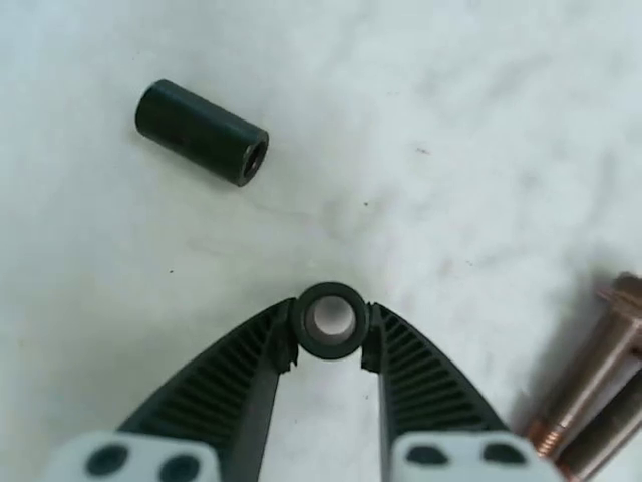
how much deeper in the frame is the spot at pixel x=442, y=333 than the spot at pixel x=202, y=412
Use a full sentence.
Depth-wise, the spot at pixel x=442, y=333 exceeds the spot at pixel x=202, y=412 by 52 millimeters.
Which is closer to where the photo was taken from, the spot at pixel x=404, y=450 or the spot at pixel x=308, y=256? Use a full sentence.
Looking at the spot at pixel x=404, y=450 and the spot at pixel x=308, y=256, what sits nearer the lens is the spot at pixel x=404, y=450.
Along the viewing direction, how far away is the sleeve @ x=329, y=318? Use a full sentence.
From the viewpoint of this photo, the sleeve @ x=329, y=318 is 143 millimeters away.
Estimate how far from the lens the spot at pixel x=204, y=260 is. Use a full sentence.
From the viewpoint of this photo, the spot at pixel x=204, y=260 is 147 millimeters away.
